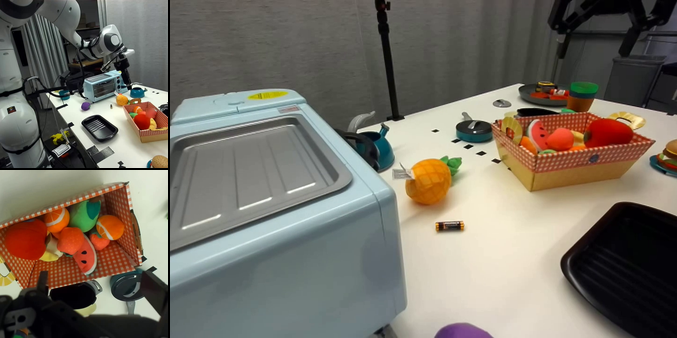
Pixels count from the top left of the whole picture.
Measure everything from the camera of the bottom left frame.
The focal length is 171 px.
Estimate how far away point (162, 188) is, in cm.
36.6
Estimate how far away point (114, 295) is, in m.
0.514
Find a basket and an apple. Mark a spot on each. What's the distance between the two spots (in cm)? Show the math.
Basket: pixel (52, 271), depth ~ 43.3 cm
Apple: pixel (25, 240), depth ~ 28.6 cm
Offset across the image ~ 7.8 cm
Depth offset = 43.3 - 28.6 = 14.7 cm
Distance = sqrt(offset across the image**2 + depth offset**2) = sqrt(7.8**2 + 14.7**2) = 16.6 cm
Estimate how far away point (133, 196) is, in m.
0.377
